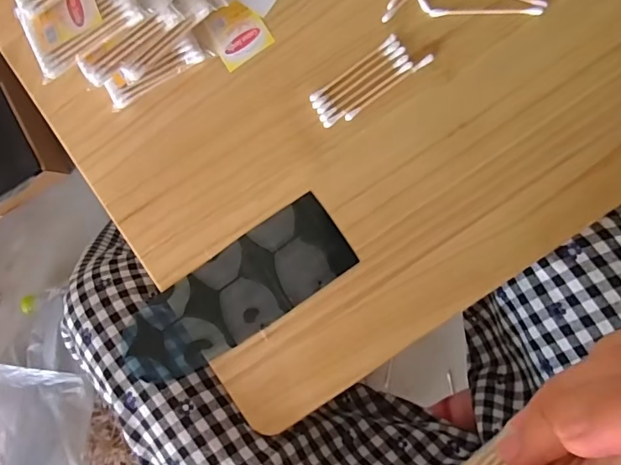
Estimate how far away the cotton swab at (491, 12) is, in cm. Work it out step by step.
Edges: (424, 13), (543, 10)
True size ~ 8.0 cm
Size in the image = sqrt((543 - 424)**2 + (13 - 10)**2) = 119 px
Focal length ~ 490 px
Distance from the camera = focal length * true size / size in the image = 490 * 8.0 / 119 = 32.9 cm
